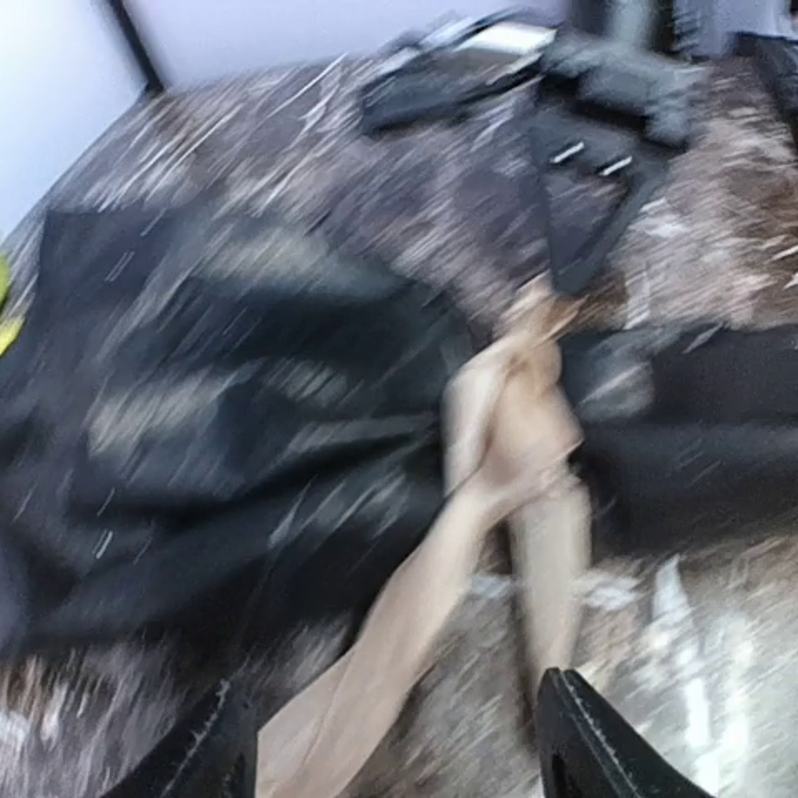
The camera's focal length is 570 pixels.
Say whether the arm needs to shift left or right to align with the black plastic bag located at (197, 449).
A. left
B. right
A
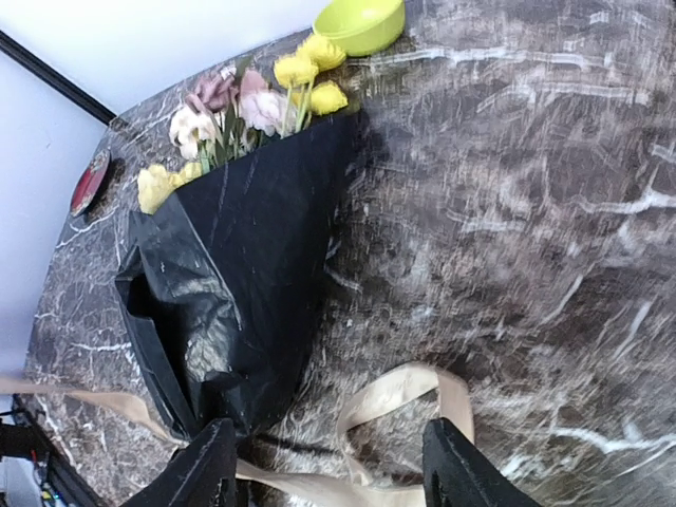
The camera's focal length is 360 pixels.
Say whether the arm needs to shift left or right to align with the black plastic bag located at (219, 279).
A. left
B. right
A
